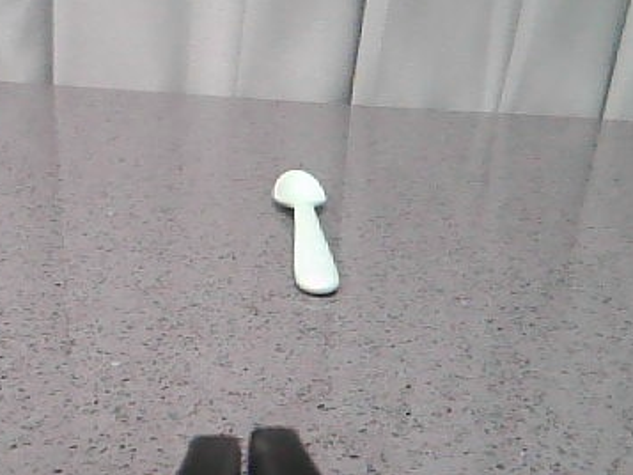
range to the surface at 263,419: 33.3 centimetres
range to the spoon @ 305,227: 49.7 centimetres
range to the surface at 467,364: 38.8 centimetres
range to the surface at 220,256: 47.5 centimetres
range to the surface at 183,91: 82.2 centimetres
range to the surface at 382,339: 40.2 centimetres
